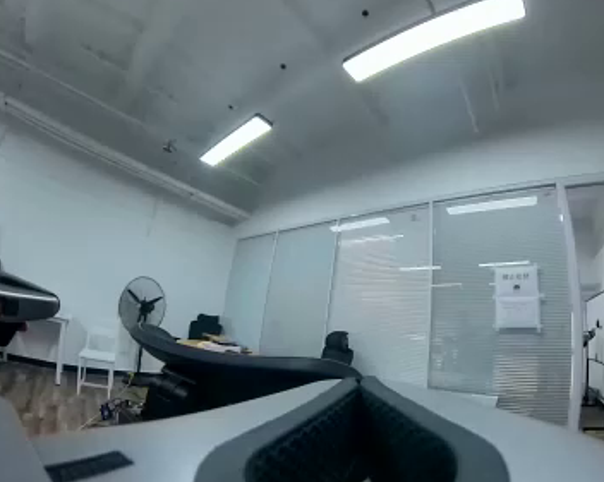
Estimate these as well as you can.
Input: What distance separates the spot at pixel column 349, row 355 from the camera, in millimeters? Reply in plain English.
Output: The z-distance from the camera to the spot at pixel column 349, row 355 is 2085 millimeters.
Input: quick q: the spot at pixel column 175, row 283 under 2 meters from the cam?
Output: No
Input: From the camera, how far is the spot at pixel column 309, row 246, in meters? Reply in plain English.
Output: Measured from the camera, the spot at pixel column 309, row 246 is 3.091 meters away.
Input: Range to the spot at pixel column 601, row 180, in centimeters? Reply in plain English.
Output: Along the camera's viewing axis, the spot at pixel column 601, row 180 is 109.7 centimeters out.
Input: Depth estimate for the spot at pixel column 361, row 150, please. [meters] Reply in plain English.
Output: Looking through the camera, the spot at pixel column 361, row 150 is about 2.986 meters away.
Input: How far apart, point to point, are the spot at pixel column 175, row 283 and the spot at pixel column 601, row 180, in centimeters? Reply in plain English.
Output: The spot at pixel column 175, row 283 and the spot at pixel column 601, row 180 are 493.0 centimeters apart.
